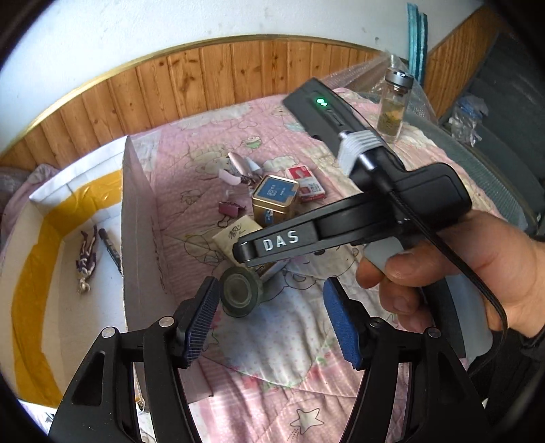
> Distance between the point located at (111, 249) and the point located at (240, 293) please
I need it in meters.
0.210 m
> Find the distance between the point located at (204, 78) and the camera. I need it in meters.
0.486 m
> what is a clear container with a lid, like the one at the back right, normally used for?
storing small things or food
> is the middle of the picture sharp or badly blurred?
fairly sharp
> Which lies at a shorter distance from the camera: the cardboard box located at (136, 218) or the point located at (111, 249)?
the cardboard box
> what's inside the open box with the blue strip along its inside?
the strip inside the open box is yellow, not blue, and there's a small dark chain-like item in there.
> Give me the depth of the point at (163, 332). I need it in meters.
0.067 m
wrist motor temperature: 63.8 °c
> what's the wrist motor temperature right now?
63.8 °c
